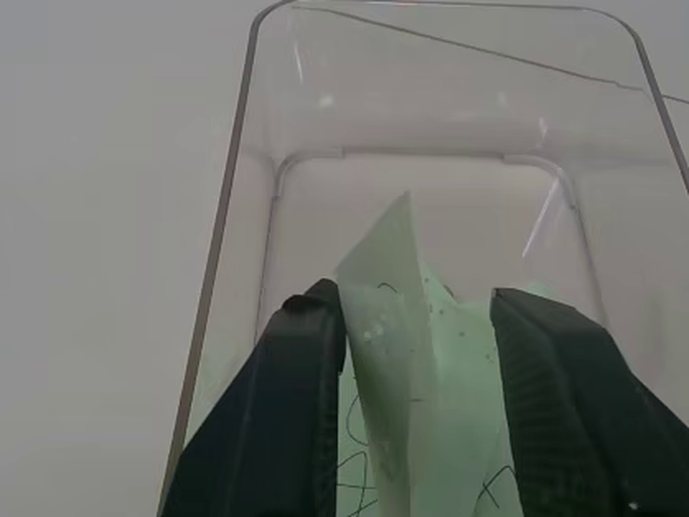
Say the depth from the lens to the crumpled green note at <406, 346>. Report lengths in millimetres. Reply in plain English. The range from the camera to the crumpled green note at <406, 346> is 91 mm.
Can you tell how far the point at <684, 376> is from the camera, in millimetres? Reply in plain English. The point at <684, 376> has a depth from the camera of 173 mm.
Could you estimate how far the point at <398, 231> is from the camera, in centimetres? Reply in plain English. Measured from the camera, the point at <398, 231> is 10.6 cm away.
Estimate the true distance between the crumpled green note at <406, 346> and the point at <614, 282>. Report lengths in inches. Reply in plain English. As the crow flies, the crumpled green note at <406, 346> to the point at <614, 282> is 5.0 in.
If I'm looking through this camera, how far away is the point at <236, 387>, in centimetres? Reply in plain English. Along the camera's viewing axis, the point at <236, 387> is 7.0 cm out.
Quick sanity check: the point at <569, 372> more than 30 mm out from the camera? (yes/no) Yes.
